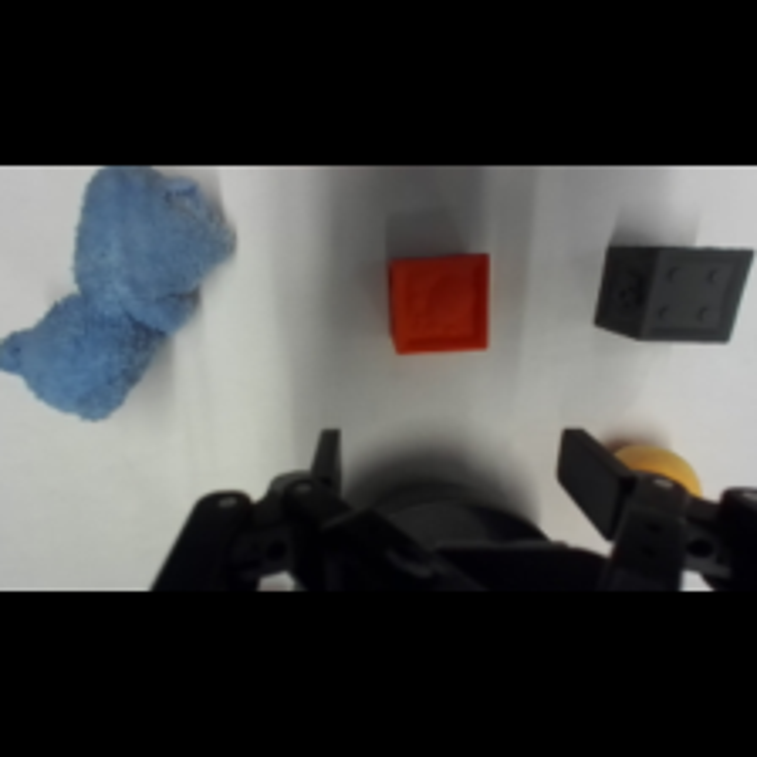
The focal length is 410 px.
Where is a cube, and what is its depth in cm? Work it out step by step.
Position in the image: (647, 292)
Opposite edges: (674, 248), (674, 339)
Span in the image = 339 − 248 = 91 px
True span ≈ 5.3 cm
Depth = focal length × true span ÷ span in the image = 410 × 5.3 ÷ 91 = 23.9 cm
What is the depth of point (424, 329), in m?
0.244
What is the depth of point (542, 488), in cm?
32.4
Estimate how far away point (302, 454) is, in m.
0.313
